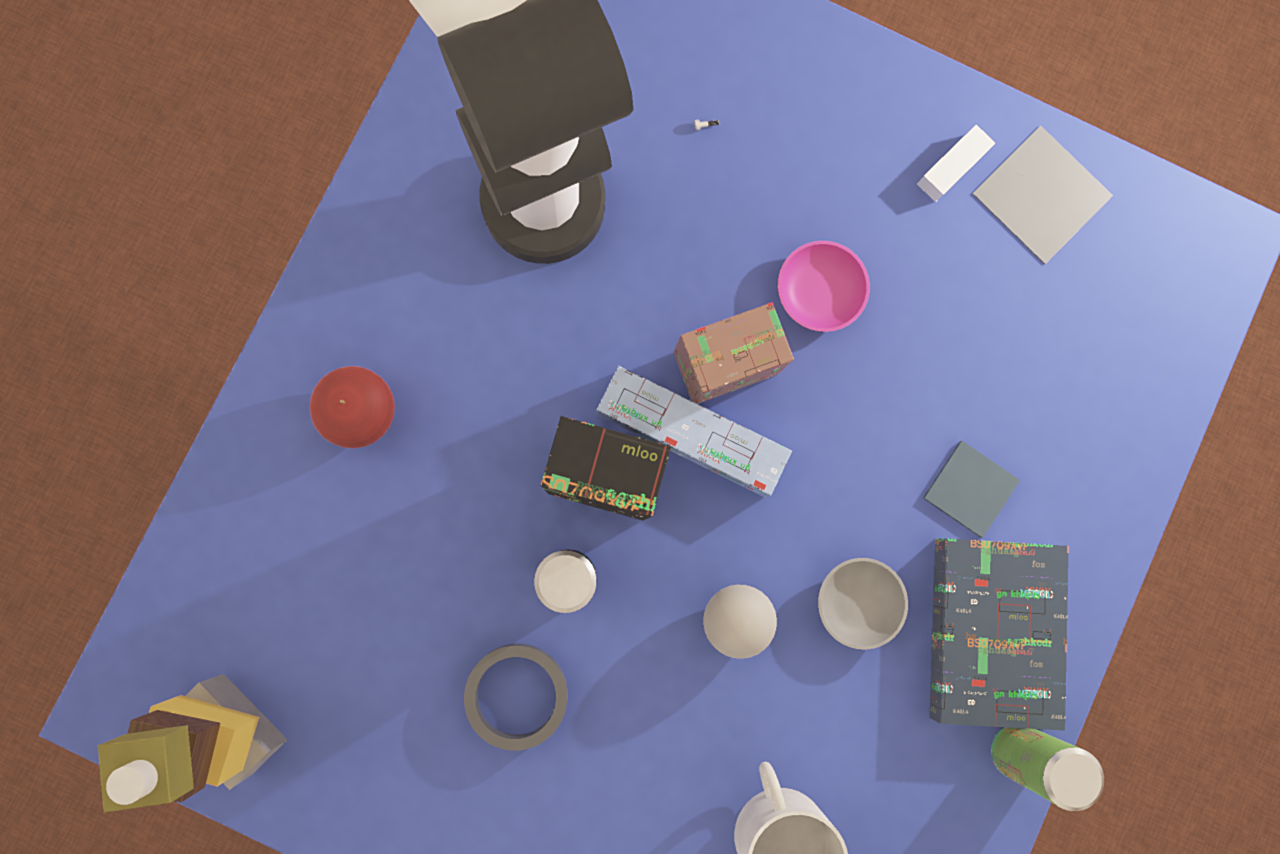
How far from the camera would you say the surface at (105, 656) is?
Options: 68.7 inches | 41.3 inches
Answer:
41.3 inches
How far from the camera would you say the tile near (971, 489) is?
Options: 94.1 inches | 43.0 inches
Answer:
43.0 inches
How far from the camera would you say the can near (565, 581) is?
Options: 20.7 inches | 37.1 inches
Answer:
37.1 inches
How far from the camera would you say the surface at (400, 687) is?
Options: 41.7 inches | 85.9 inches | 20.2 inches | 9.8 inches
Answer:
41.7 inches
